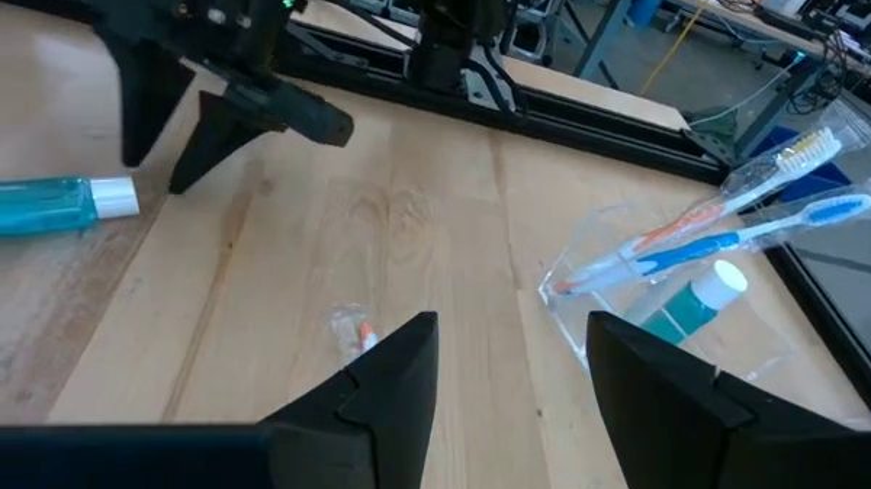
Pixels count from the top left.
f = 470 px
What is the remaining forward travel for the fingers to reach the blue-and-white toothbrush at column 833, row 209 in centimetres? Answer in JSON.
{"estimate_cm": 15.3}
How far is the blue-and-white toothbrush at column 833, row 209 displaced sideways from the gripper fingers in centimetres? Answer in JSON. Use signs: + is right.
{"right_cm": 19.1}
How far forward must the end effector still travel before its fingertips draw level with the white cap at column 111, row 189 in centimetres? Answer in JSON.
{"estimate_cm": 16.2}
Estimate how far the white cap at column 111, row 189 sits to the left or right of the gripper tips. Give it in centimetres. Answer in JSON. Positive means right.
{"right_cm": -21.1}
